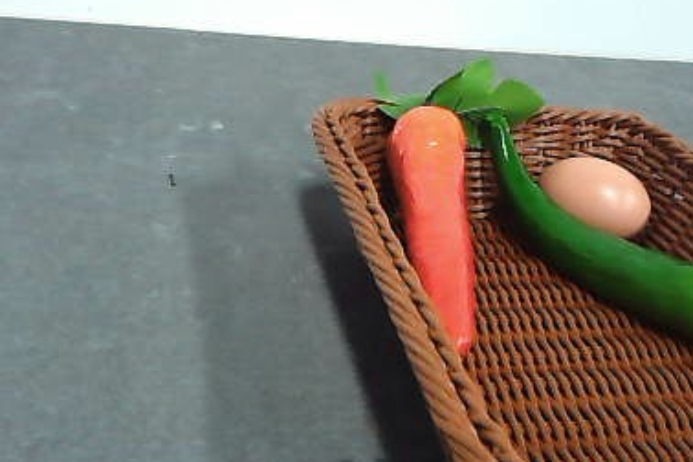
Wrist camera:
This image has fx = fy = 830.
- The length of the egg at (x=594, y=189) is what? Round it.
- Approximately 2 in.
